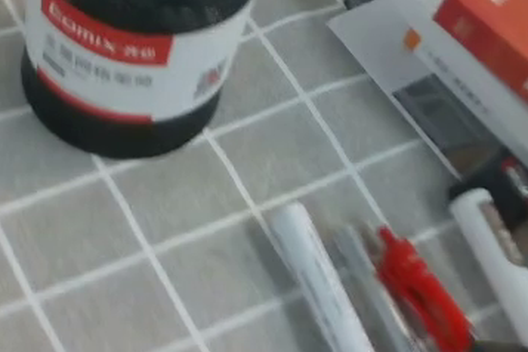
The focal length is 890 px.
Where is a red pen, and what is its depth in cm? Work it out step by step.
Pixel: (404, 272)
Endpoints: (405, 305), (438, 281)
Size in pixels = √((438 − 405)² + (305 − 281)²) = 41 px
Real size ≈ 1.6 cm
Depth = focal length × real size ÷ size in pixels = 890 × 1.6 ÷ 41 = 34.7 cm
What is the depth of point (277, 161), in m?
0.367
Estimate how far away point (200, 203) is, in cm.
35.1
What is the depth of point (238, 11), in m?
0.296
